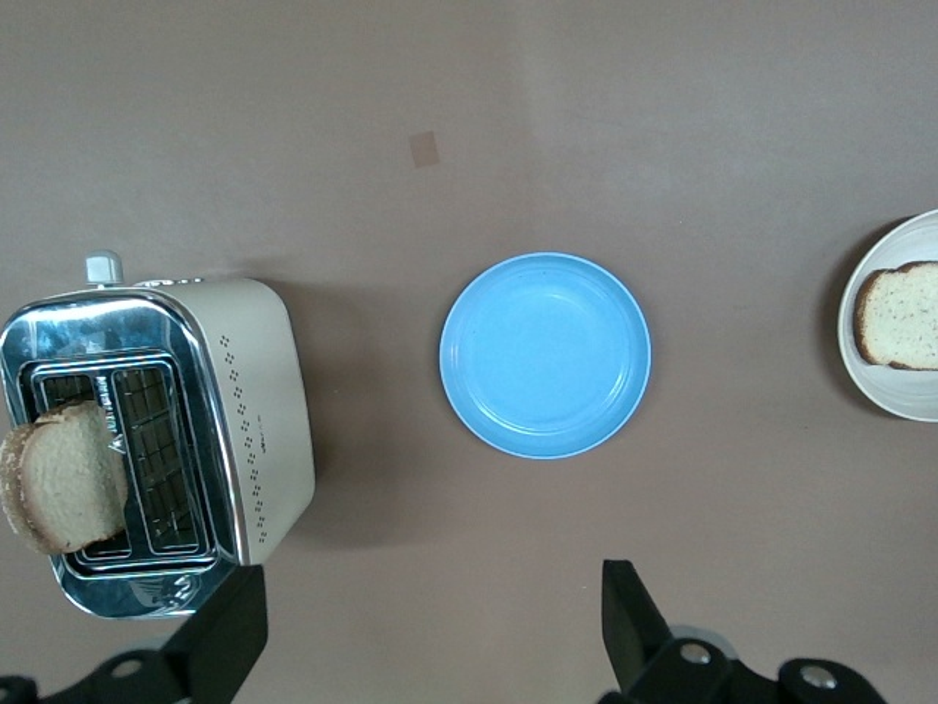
Can you tell me the distance from the gripper's fingers to the bread at (63, 480)?
1: 572 millimeters
2: 350 millimeters
Answer: 2
wrist camera vertical offset from the tool axis to the toaster
1: up 39 millimeters
2: down 39 millimeters
Answer: 1
If the gripper moves 500 millimeters in the direction it points, is it still short of the toaster, or not?
1: No
2: Yes
Answer: 1
how far forward must the claw go to be level with the blue plate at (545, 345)
1: 388 millimeters
2: 609 millimeters
Answer: 1
left or right for the blue plate
1: right
2: left
Answer: 1
Sideways adjustment for the toaster?
1: right 187 millimeters
2: left 187 millimeters
Answer: 2
